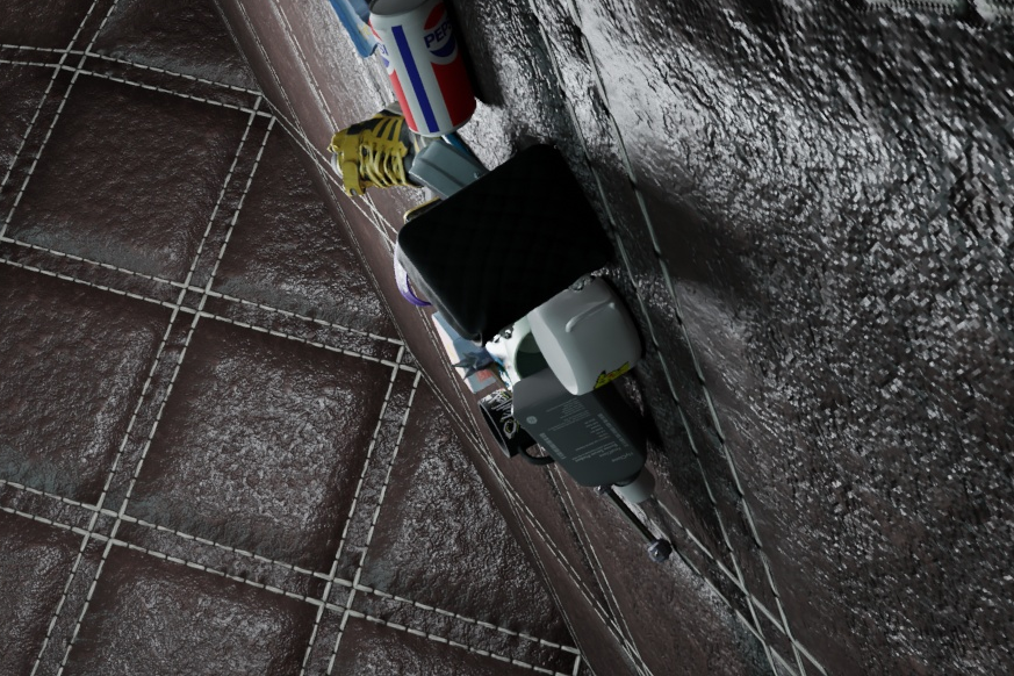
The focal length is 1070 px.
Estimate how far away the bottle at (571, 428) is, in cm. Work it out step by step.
Edge pixels: (536, 373), (636, 479)
Actual size parallel to the image plane ≈ 14.2 cm
Size in the image = √((636 - 536)² + (479 - 373)²) = 146 px
Distance from the camera = focal length · actual size / size in the image = 1070 · 14.2 / 146 = 104.1 cm
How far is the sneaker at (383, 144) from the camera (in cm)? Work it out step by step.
Edge pixels: (330, 142), (427, 142)
Actual size parallel to the image plane ≈ 12.0 cm
Size in the image = 427 - 330 = 97 px
Distance from the camera = focal length · actual size / size in the image = 1070 · 12.0 / 97 = 132.4 cm
